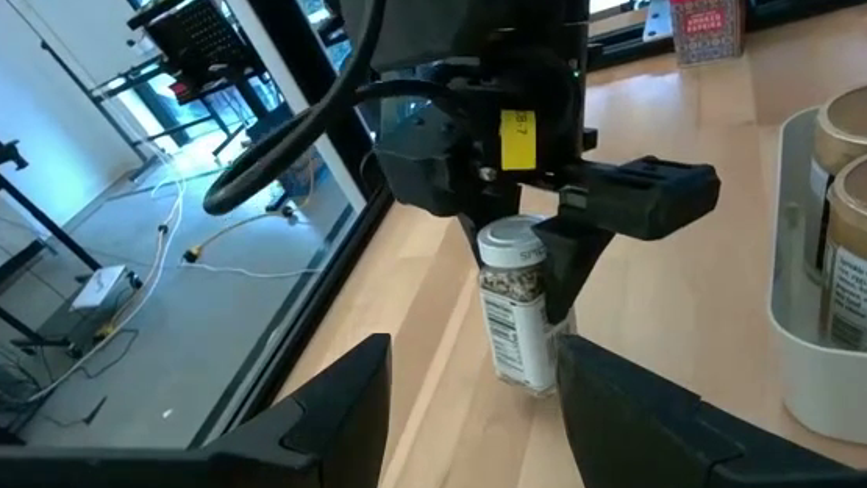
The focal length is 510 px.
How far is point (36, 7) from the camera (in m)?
3.66
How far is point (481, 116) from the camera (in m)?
0.23
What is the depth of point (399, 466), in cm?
35.7
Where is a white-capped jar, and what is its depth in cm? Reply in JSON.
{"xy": [522, 321], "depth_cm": 29.3}
